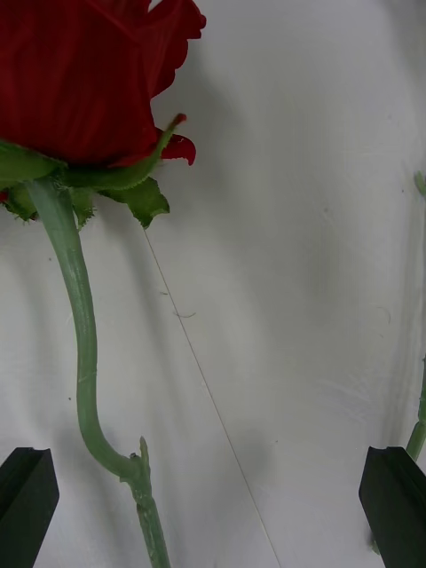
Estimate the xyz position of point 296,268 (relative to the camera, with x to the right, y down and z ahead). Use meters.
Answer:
(0.035, -0.006, 0.141)

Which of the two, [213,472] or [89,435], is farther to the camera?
[213,472]

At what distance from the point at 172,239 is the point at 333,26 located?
0.109 m

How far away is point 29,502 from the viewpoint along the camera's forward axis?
8.7cm

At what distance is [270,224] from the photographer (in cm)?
13.6

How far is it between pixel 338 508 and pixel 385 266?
4.37 inches

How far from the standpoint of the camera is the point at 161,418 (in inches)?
5.09

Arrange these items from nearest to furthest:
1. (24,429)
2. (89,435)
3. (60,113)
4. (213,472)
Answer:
(60,113) → (89,435) → (24,429) → (213,472)

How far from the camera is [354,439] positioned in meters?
0.155

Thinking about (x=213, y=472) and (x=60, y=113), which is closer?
(x=60, y=113)

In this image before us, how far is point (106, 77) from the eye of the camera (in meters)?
0.060

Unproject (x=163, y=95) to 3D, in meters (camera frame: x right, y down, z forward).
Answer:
(-0.017, -0.066, 0.121)

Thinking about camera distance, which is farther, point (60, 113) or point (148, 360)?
point (148, 360)

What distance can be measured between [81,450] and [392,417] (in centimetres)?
13.6

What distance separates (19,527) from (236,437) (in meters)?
0.079

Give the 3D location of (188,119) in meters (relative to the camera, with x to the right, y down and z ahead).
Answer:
(-0.008, -0.059, 0.125)

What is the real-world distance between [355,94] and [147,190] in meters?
0.103

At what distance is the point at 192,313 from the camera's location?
0.130 m

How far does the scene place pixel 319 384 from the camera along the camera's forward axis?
0.148m

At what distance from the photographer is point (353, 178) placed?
0.146 meters

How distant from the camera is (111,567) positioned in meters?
0.128

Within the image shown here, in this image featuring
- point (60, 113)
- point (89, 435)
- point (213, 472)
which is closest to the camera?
point (60, 113)

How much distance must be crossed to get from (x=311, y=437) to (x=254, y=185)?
4.27 inches
